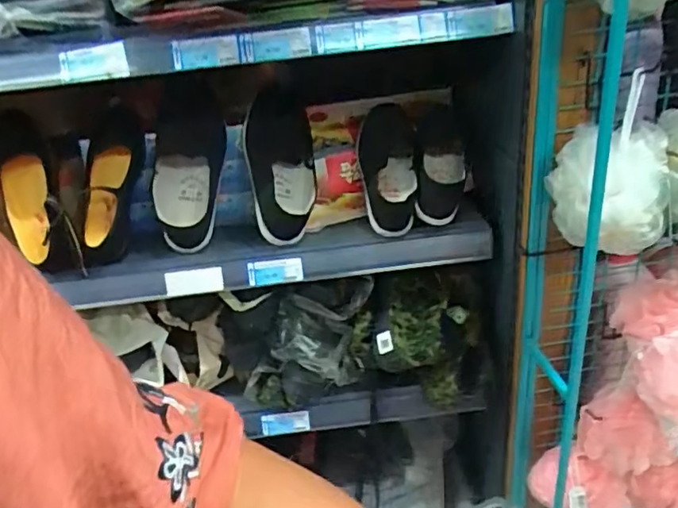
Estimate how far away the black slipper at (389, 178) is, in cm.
94.6
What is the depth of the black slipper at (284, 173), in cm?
97.3
